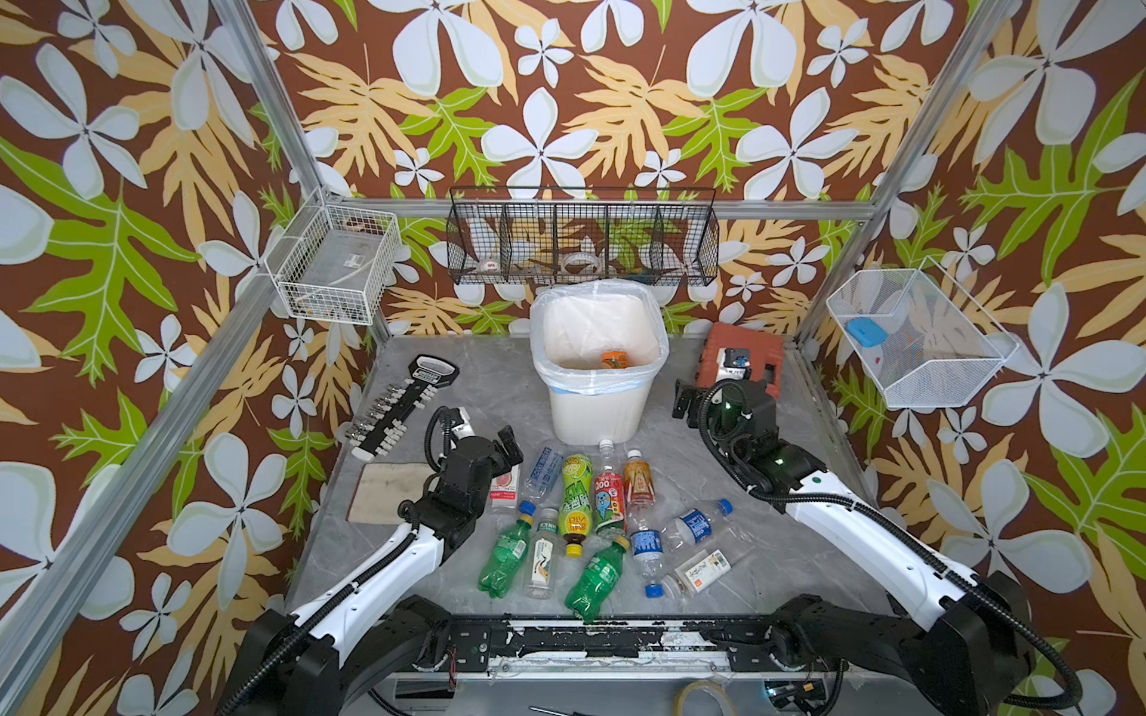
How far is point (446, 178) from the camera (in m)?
0.912
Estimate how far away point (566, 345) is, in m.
1.001
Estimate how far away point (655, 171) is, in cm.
89.5
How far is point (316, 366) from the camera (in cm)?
94.1
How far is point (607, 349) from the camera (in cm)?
100.7
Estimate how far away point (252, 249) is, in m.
0.748
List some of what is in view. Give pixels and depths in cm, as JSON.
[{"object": "brown tea bottle", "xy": [639, 485], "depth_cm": 88.7}, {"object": "orange juice bottle", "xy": [614, 359], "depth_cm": 99.9}, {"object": "blue cap water bottle", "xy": [694, 526], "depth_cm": 83.8}, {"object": "black screwdriver bit holder", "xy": [387, 417], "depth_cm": 104.3}, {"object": "clear tape roll", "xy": [577, 261], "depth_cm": 100.0}, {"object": "white wire basket", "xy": [334, 264], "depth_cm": 86.7}]
